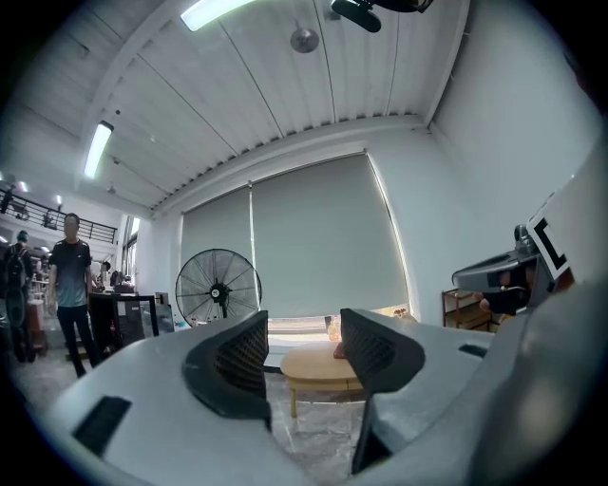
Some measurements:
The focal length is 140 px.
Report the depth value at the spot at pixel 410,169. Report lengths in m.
1.335 metres
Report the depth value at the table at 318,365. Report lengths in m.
0.834 metres
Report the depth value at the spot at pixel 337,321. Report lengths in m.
1.362 metres
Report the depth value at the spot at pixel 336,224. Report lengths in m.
1.632 metres
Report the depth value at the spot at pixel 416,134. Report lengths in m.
1.383 metres
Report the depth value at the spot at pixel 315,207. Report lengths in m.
1.736 metres
